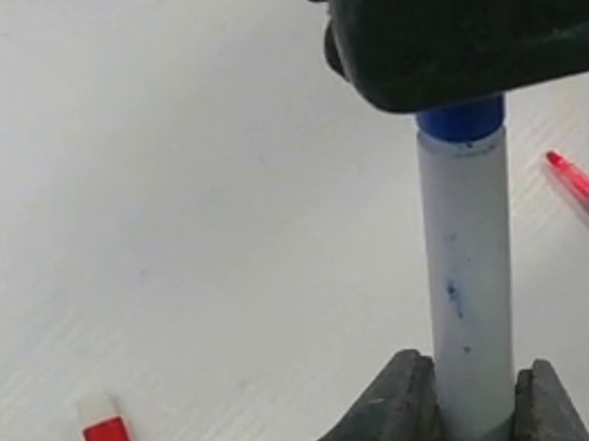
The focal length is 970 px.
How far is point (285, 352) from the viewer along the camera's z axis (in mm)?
365

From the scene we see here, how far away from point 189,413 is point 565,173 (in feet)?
0.583

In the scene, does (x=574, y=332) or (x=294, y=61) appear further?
(x=294, y=61)

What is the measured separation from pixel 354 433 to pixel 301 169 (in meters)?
0.291

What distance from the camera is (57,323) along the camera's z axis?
36.7cm

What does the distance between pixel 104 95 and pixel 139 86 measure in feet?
0.045

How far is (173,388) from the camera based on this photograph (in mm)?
359

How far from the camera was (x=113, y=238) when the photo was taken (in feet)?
1.247

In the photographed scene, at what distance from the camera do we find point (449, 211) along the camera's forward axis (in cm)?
10.3

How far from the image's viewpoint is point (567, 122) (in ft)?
1.348

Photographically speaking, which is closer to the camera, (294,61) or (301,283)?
(301,283)

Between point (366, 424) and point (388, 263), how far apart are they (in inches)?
10.69

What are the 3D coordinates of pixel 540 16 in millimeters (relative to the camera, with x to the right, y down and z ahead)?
(20, -16, 76)

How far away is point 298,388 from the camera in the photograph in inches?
14.17

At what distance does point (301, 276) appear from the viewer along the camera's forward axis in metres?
0.378

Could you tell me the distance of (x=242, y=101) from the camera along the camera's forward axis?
0.405m

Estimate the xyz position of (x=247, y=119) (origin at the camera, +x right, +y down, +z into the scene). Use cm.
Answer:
(-1.7, -4.0, 40.2)

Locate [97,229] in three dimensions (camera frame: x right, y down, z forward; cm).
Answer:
(-7.0, 0.4, 38.1)

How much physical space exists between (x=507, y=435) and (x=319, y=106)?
29.7cm

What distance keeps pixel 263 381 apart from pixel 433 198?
266mm

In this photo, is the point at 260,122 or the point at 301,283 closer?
the point at 301,283
